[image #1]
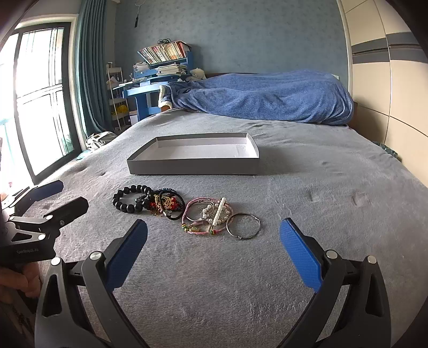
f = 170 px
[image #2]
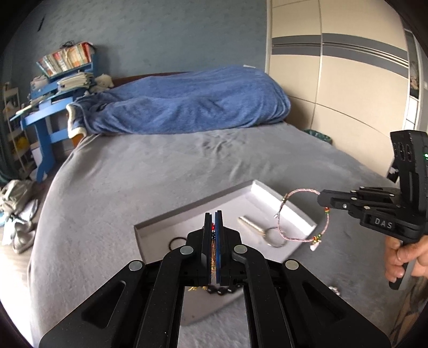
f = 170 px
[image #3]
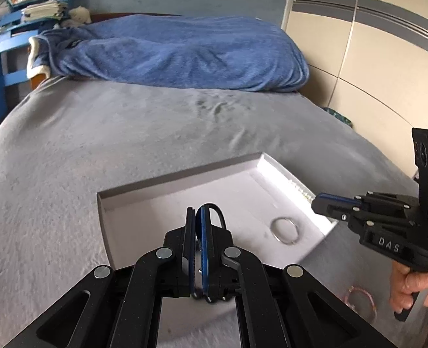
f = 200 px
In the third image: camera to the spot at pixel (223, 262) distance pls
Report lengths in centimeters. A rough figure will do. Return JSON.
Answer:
{"value_cm": 8}
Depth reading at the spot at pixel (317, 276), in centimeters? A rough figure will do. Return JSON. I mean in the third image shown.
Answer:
{"value_cm": 22}
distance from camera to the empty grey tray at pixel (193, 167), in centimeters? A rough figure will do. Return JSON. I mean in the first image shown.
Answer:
{"value_cm": 33}
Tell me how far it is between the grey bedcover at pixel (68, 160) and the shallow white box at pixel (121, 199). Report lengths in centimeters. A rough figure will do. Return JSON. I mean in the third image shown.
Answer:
{"value_cm": 16}
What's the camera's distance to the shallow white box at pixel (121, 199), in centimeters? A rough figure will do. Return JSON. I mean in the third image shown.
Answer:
{"value_cm": 25}
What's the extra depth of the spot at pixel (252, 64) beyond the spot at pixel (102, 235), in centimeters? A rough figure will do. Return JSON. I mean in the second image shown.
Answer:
{"value_cm": 133}
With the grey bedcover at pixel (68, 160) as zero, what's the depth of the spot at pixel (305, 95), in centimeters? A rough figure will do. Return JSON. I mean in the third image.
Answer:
{"value_cm": 126}
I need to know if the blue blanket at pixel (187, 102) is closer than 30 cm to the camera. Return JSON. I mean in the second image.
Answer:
{"value": false}
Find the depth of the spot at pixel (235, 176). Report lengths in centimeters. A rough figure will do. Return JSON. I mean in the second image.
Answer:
{"value_cm": 48}
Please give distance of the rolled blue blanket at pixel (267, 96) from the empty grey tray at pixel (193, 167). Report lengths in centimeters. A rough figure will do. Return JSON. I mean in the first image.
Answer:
{"value_cm": 89}
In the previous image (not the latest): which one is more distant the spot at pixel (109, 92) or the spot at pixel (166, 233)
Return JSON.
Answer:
{"value": "spot at pixel (109, 92)"}
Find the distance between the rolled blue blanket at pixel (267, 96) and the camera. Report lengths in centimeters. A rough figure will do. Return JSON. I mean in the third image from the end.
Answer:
{"value_cm": 94}
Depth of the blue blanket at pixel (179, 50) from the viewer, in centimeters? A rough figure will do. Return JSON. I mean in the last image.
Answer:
{"value_cm": 74}
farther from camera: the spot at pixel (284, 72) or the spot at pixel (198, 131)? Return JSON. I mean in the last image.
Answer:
{"value": "spot at pixel (284, 72)"}
